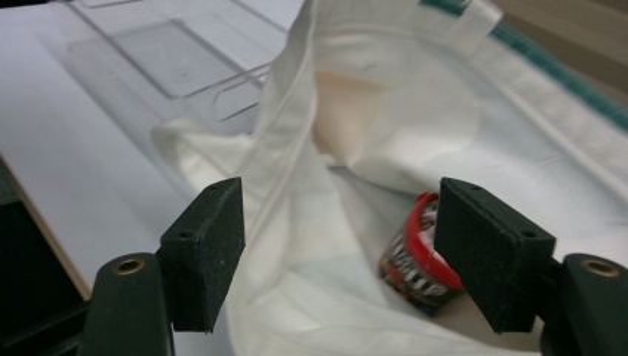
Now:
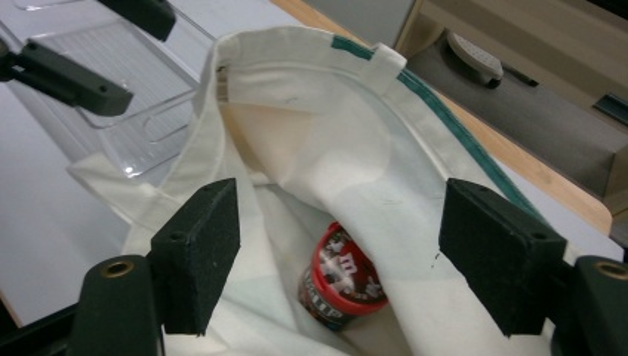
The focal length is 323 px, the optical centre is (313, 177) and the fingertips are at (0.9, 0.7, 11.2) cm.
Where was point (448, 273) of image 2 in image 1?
[580, 233]
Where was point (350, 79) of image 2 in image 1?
[432, 43]
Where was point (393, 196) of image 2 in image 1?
[489, 161]
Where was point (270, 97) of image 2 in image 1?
[349, 63]
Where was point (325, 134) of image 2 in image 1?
[400, 106]
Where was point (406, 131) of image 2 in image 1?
[498, 93]
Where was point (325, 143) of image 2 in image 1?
[401, 116]
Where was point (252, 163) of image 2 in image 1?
[320, 144]
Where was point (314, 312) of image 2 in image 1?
[406, 292]
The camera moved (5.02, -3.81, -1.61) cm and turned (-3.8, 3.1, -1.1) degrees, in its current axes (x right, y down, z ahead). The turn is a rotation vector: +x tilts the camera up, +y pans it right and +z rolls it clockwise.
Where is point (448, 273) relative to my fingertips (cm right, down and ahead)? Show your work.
Same point in image 1: (580, 233)
Lens distortion: small
With the camera's turn undone = (580, 233) rotated by (3.8, -3.1, 1.1) degrees = (549, 214)
Shift in x = 549 − 448 = 101 px
Pixels from centre = 549 − 313 = 236 px
Depth = (focal length × move right − pixels from centre × move ahead) / shift = (323 × 5.02 − 236 × (-1.61)) / 101 = (1621.46 − (-379.96)) / 101 = 2001.42 / 101 = 19.8 cm
Right of the camera = (x − centre x) × depth / focal length = (448 − 313) × 19.8 / 323 = 8.3 cm
Down from the camera = (y − centre y) × depth / focal length = (273 − 177) × 19.8 / 323 = 5.9 cm
Offset = (right, down, depth) − fingertips = (8.3, 5.9, 19.8) − (0.9, 0.7, 11.2) = (7.4, 5.2, 8.6) cm
Between the fingers? no
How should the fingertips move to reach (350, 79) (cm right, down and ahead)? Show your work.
Same point in image 1: (432, 43)
Lens distortion: small
With the camera's turn undone = (432, 43) rotated by (3.8, -3.1, 1.1) degrees = (419, 22)
Shift in x = 419 − 350 = 69 px
Pixels from centre = 419 − 313 = 106 px
Depth = (focal length × move right − pixels from centre × move ahead) / shift = (323 × 5.02 − 106 × (-1.61)) / 69 = (1621.46 − (-170.66)) / 69 = 1792.12 / 69 = 26.0 cm
Right of the camera = (x − centre x) × depth / focal length = (350 − 313) × 26.0 / 323 = 3.0 cm
Down from the camera = (y − centre y) × depth / focal length = (79 − 177) × 26.0 / 323 = -7.9 cm
Offset = (right, down, depth) − fingertips = (3.0, -7.9, 26.0) − (0.9, 0.7, 11.2) = (2.1, -8.6, 14.8) cm
Between the fingers? no
